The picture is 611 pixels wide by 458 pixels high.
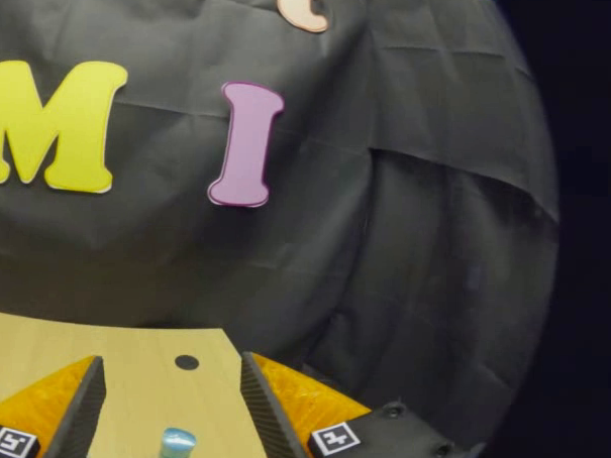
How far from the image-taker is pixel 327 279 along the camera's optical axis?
41.16 inches

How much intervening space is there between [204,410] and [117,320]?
0.35 metres

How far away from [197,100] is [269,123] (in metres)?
0.18

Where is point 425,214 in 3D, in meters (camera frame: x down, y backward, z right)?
(-0.053, -0.958, 0.370)

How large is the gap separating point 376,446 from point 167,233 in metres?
0.71

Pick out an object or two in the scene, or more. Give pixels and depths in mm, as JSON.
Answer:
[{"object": "slim blue-green bottle", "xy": [173, 454], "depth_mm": 277}]

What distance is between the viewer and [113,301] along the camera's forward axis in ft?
2.18

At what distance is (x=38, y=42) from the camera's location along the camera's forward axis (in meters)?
0.44

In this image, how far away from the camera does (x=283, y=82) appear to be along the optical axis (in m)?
0.78

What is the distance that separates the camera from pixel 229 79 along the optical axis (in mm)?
705

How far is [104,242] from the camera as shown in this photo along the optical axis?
61.2 centimetres

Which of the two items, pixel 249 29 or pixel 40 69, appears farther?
pixel 249 29

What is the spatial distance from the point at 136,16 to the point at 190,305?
0.83 metres

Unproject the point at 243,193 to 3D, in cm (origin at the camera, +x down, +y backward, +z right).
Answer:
(-9.7, -77.2, -14.2)

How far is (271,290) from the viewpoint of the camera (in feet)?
3.03

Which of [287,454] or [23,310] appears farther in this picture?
[23,310]

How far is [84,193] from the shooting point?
1.873 ft

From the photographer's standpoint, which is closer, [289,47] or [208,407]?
[208,407]
